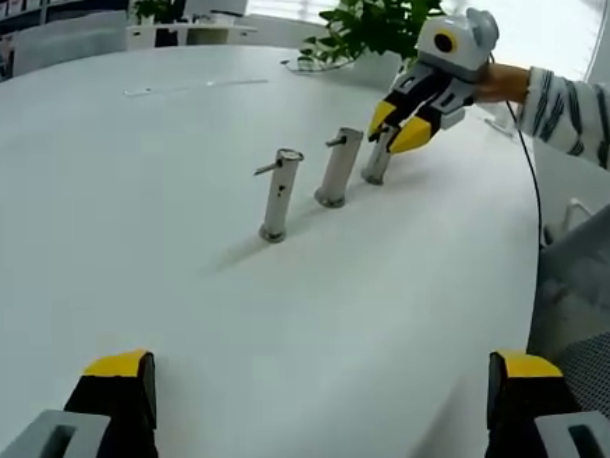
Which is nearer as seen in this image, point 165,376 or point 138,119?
point 165,376

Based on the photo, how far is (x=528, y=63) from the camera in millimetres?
1463

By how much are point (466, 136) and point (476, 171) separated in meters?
0.276

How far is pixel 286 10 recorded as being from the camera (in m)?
2.862

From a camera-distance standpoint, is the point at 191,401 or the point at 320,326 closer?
the point at 191,401

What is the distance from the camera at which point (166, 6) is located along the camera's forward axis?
2.261 meters

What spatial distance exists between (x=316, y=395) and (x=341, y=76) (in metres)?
0.911

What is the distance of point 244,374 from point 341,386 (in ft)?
0.155

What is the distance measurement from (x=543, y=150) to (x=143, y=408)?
2.446 m

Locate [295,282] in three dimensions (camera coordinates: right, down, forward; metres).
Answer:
(-0.006, 0.032, 0.177)

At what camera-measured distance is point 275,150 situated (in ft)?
1.013

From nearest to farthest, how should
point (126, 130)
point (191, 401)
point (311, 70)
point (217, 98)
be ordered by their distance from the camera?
point (191, 401), point (126, 130), point (217, 98), point (311, 70)

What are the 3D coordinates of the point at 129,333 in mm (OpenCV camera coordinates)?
(-90, 52, 124)

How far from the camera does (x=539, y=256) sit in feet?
0.924

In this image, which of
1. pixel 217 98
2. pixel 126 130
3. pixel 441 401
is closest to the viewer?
pixel 441 401

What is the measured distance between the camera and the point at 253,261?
7.19 inches

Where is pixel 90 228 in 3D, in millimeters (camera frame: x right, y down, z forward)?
(-151, 0, 167)

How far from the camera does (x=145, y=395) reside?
75 millimetres

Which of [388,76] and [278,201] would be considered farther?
[388,76]

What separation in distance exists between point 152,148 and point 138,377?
246 millimetres

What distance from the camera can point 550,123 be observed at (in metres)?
0.258

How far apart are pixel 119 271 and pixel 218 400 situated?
0.095 m

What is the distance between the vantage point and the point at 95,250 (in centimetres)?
15.5
